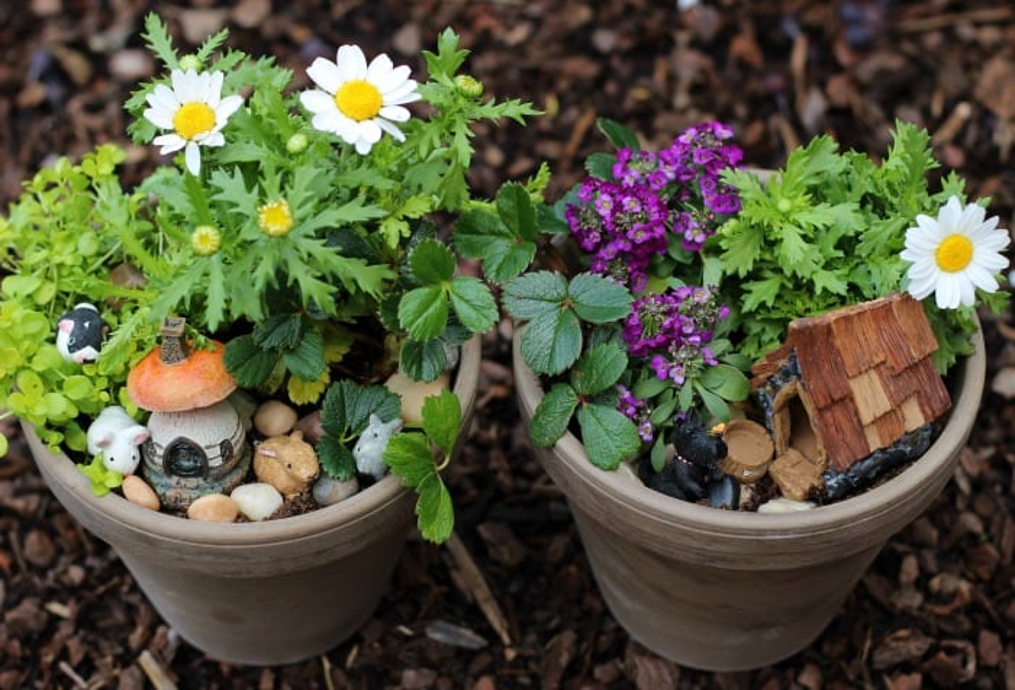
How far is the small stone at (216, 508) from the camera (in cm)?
91.7
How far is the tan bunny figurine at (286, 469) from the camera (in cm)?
93.3
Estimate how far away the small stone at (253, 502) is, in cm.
92.4
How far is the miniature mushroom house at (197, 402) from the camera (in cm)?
91.5
